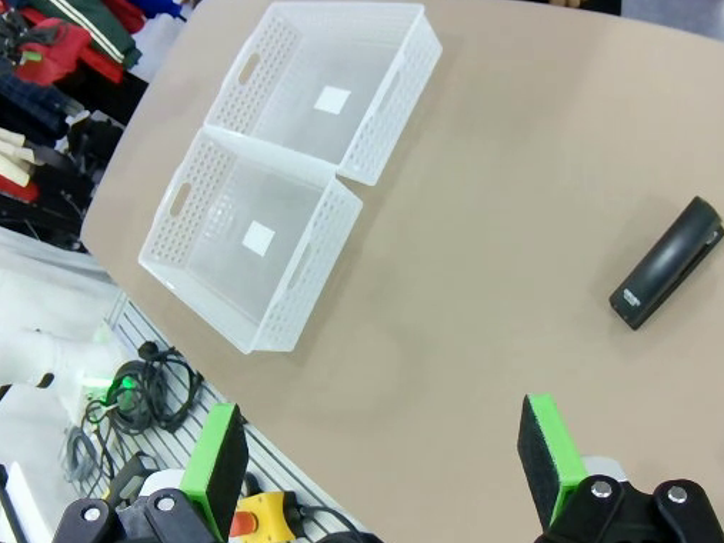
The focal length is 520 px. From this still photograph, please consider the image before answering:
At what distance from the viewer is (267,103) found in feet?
2.43

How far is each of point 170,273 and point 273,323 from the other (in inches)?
9.23

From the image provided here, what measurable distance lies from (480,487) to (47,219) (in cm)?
237.6

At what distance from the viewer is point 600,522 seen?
0.08 meters

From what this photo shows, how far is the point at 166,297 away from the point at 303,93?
37.0 centimetres

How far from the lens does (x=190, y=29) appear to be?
982mm

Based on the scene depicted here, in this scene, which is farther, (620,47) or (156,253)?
(156,253)

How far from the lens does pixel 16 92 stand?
4.780ft

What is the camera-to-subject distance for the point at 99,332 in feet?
3.61

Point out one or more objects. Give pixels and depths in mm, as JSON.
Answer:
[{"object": "stapler", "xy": [667, 262], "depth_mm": 350}]

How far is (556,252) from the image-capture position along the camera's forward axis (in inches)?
17.75

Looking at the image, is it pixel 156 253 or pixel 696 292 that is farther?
pixel 156 253

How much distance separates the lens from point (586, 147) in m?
0.46

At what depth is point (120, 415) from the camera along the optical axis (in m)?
0.92

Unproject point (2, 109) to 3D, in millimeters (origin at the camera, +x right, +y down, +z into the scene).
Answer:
(-1321, -585, 1510)

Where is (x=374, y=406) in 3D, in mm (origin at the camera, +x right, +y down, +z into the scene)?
(13, 137, 516)

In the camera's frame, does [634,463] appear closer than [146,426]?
Yes

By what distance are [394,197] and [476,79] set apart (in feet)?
0.54
